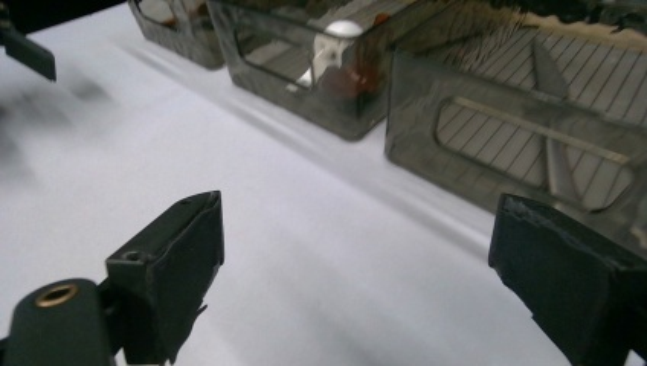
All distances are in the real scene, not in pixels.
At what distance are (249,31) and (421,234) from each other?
184mm

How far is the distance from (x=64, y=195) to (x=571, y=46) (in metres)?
0.43

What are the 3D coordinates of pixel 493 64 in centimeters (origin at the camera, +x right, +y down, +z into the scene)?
(15.0, -10.4, 29.1)

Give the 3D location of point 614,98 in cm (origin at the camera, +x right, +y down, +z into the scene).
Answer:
(21.8, -6.3, 24.6)

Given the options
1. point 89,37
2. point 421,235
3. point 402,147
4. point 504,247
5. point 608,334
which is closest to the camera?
point 608,334

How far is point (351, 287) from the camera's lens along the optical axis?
0.17 m

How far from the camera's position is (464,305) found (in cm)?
15.3

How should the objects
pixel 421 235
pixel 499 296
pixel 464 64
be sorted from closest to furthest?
pixel 499 296 < pixel 421 235 < pixel 464 64

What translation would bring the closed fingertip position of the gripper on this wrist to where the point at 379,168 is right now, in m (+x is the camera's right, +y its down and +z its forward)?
(0.028, -0.016, 0.106)

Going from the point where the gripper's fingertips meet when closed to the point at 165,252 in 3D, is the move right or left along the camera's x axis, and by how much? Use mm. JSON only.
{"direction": "left", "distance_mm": 39}

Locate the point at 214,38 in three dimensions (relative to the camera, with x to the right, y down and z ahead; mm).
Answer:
(-103, -137, 313)

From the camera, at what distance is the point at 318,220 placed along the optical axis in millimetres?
195

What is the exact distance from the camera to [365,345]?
14.7cm

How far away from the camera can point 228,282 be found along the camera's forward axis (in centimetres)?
17.3

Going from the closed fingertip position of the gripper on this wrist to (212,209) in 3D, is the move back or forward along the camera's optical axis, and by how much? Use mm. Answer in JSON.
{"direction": "back", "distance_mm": 28}

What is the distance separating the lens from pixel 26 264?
193 millimetres

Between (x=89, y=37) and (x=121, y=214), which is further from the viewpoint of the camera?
(x=89, y=37)

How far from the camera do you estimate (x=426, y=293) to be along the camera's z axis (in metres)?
0.16

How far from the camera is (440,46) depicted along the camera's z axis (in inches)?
8.36

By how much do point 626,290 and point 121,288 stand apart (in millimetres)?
91

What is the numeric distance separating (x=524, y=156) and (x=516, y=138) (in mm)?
17

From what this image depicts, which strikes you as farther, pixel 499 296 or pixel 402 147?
pixel 402 147

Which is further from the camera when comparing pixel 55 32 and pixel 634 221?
pixel 55 32

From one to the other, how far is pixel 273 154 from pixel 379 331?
0.14m

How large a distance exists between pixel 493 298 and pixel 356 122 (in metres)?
0.13

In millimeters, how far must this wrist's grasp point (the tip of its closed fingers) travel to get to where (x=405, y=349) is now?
78

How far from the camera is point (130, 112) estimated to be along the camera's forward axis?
293mm
